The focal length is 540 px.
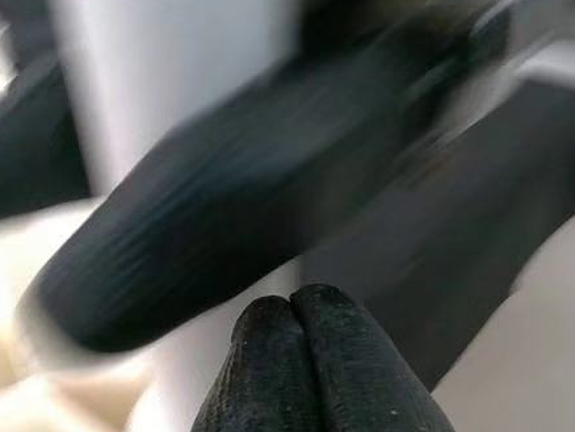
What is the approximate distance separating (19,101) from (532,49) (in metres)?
0.128

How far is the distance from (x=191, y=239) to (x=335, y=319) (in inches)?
0.97

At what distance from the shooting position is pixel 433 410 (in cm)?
6.2

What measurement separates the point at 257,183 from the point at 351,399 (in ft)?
0.094

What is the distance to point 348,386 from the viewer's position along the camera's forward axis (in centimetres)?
6.5

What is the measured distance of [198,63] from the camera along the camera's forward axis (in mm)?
80

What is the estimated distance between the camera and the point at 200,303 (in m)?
0.065

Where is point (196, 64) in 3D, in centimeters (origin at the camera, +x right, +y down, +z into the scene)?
(-1.4, -2.2, 8.0)

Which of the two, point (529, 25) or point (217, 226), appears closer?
point (217, 226)

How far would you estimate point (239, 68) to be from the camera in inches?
3.12

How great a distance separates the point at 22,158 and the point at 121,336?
0.054 meters

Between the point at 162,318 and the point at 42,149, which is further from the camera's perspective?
the point at 42,149

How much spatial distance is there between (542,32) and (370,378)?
0.395 feet

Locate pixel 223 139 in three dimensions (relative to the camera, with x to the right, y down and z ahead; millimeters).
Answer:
(-8, -10, 68)

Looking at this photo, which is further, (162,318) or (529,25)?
(529,25)

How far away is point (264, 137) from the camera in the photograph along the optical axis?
0.069 metres

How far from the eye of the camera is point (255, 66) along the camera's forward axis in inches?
3.12

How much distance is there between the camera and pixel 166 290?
63 mm

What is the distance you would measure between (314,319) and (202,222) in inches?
0.91

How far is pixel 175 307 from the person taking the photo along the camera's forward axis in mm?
63

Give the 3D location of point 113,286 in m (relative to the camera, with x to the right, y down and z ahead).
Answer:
(-0.020, 0.008, 0.061)
